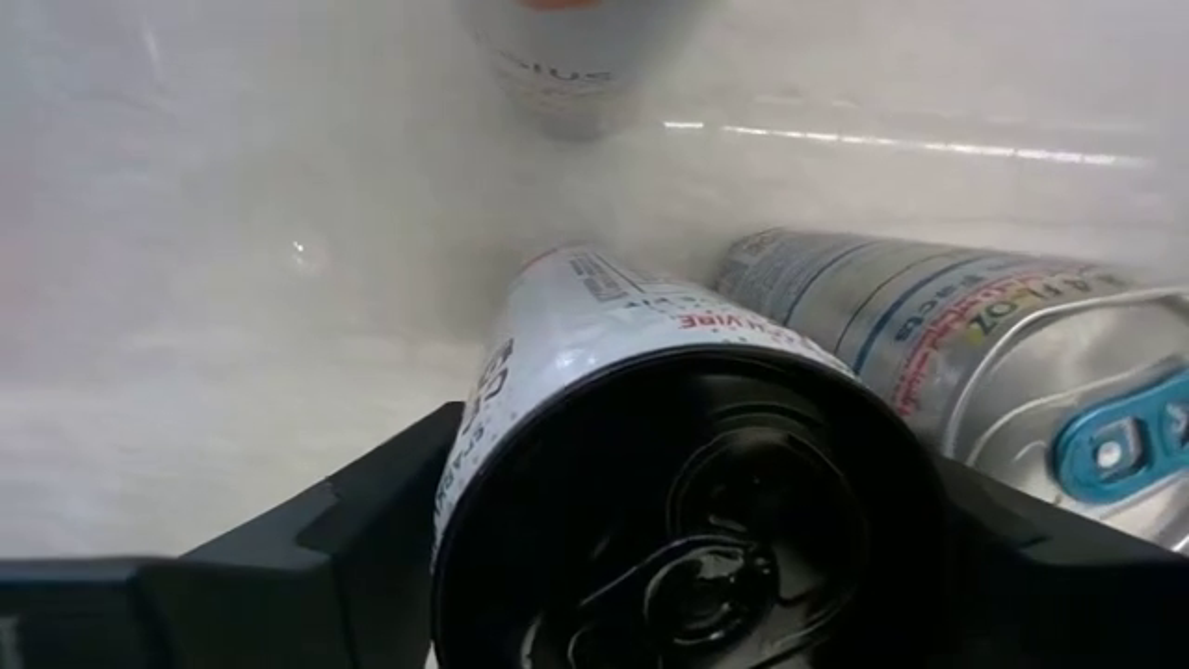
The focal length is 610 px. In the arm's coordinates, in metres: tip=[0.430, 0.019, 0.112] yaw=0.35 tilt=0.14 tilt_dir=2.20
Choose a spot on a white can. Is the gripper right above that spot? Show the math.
White can: at (688, 502)
Spot straight below the gripper: (653, 436)
Error right in the picture ≈ 0.002 m
Error up in the picture ≈ 0.008 m (as if seen from straight overhead; perspective puts the point's pixel below the landing spot)
Picture right, in the arm's axes = (cos(yaw), sin(yaw)) = (cos(0.35), sin(0.35)) = (0.939, 0.343)
Picture up, in the arm's axes = (-sin(yaw), cos(yaw)) = (-0.343, 0.939)
Move = error right · picture right + error up · picture up = 0.002 · (0.939, 0.343) + 0.008 · (-0.343, 0.939) = (-0.001, 0.008) m
Target = tip + move = (0.430, 0.019) + (-0.001, 0.008) = (0.429, 0.027) m
Length of the move = √((-0.001)² + 0.008²) = 0.008 m
Lined up (within 0.02 m)? 0.008 < 0.02, so yes
